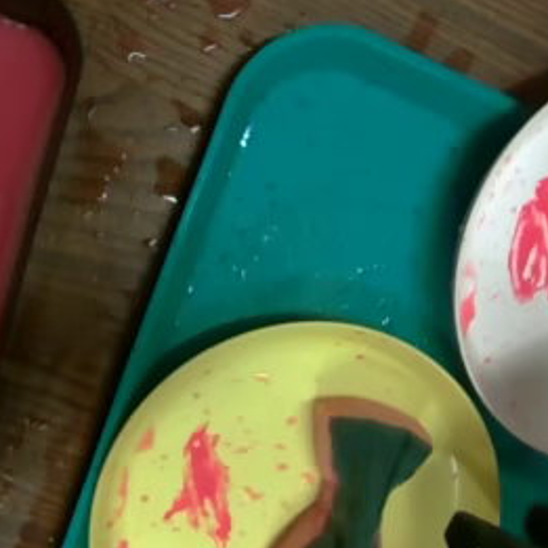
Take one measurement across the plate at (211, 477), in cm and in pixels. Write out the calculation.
True size ≈ 18.5 cm
Opposite edges: (93, 511), (496, 511)
Size in the image = 496 − 93 = 403 px
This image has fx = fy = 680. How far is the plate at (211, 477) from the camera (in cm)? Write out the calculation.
Depth = focal length × true size / size in the image = 680 × 18.5 / 403 = 31.2 cm
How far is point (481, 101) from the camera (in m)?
0.29
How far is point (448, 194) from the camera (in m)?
0.31
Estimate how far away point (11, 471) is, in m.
0.30
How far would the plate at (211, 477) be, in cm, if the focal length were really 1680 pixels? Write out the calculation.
Depth = focal length × true size / size in the image = 1680 × 18.5 / 403 = 77.1 cm
